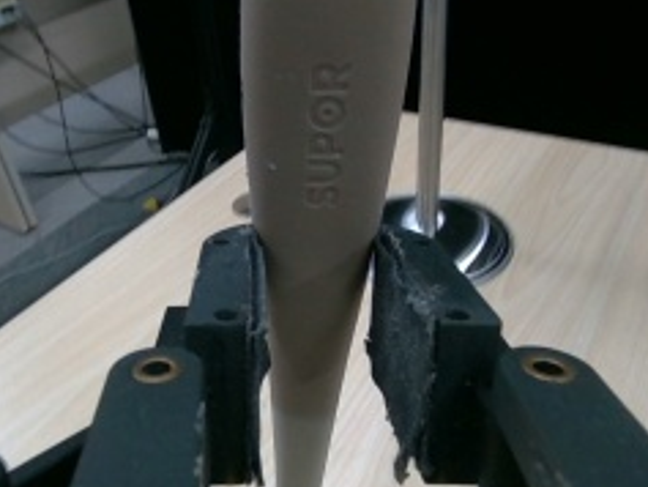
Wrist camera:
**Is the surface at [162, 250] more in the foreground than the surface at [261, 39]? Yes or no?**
no

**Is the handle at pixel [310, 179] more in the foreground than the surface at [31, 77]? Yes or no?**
yes

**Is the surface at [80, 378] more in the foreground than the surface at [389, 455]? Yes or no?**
no

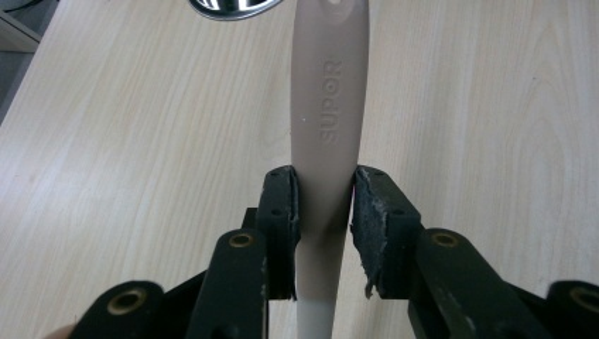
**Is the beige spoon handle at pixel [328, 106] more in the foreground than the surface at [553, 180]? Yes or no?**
yes

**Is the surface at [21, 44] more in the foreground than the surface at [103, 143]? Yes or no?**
no

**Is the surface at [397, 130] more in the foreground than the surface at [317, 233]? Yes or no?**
no

